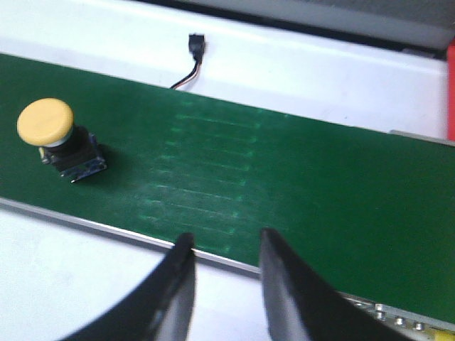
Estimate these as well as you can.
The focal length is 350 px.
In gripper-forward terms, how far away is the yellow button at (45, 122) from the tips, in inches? The axial distance from the jaws to the yellow button at (45, 122) is 5 inches.
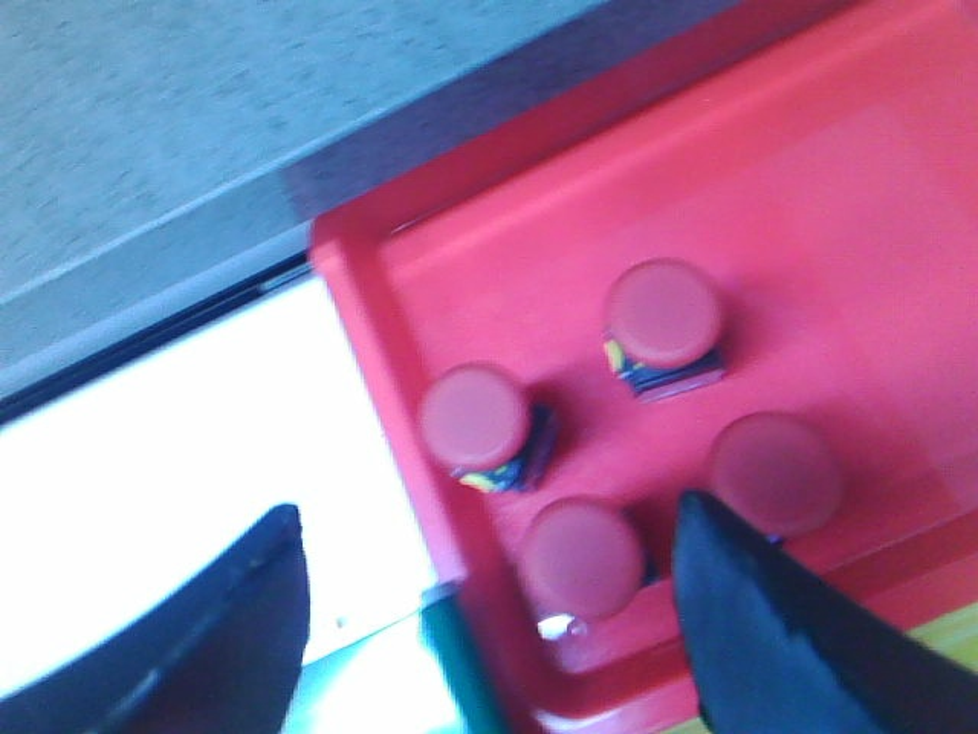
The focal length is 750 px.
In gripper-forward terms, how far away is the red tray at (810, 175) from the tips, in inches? The axial distance from the jaws to the red tray at (810, 175) is 9 inches.
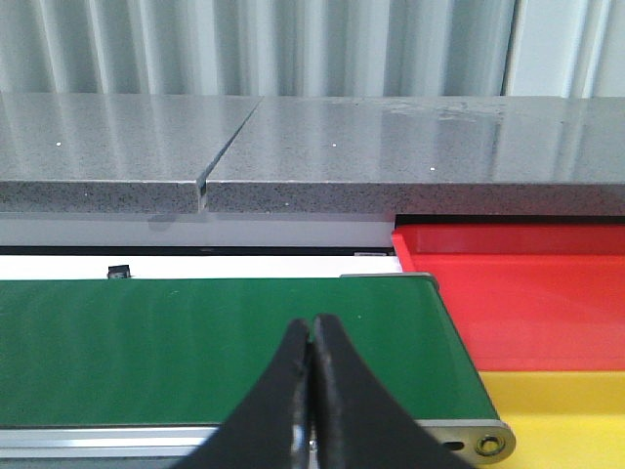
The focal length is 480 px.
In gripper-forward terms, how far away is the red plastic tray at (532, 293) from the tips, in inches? The axial distance from the jaws to the red plastic tray at (532, 293) is 13 inches.
